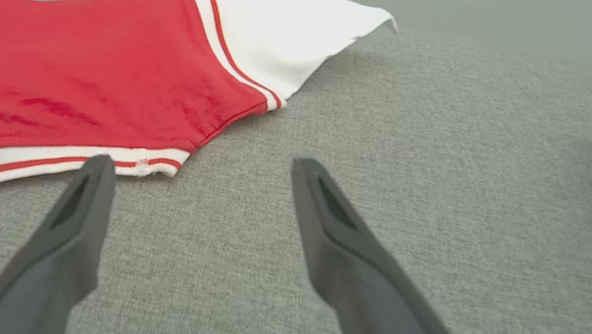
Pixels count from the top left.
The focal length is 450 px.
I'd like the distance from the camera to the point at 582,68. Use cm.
approximately 38.3 centimeters
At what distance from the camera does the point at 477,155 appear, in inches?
approximately 10.4 inches
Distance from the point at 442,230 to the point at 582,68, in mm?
approximately 245 millimeters
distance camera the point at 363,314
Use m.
approximately 0.078 meters
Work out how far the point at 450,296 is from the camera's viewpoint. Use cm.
approximately 19.4 centimeters
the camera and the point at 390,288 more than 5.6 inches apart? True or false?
false
